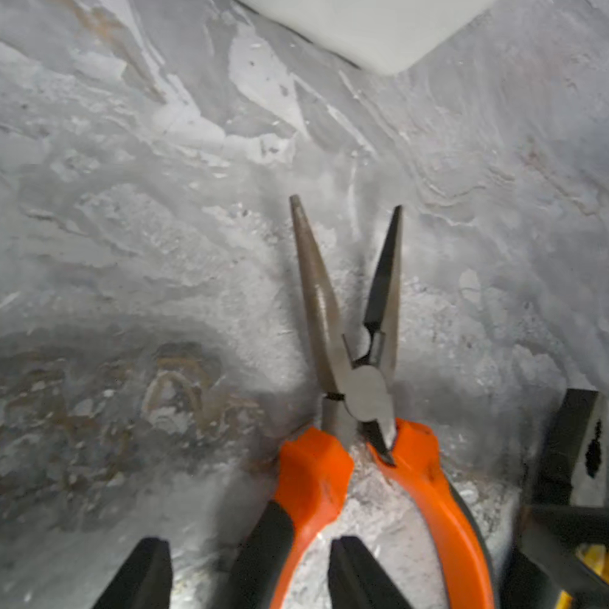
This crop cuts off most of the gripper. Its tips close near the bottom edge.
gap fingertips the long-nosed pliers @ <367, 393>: 5.6 centimetres.
